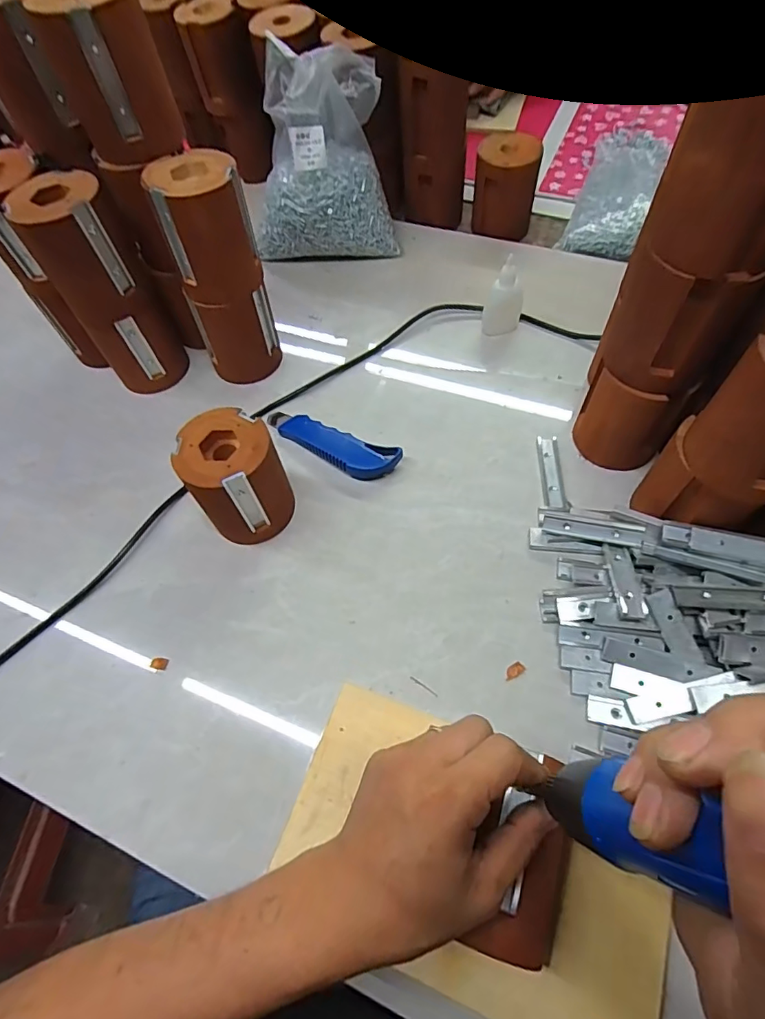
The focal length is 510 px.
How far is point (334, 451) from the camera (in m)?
0.498
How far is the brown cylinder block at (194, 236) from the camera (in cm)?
46.4
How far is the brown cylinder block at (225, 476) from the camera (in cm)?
44.8
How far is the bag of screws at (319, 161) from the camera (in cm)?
62.3
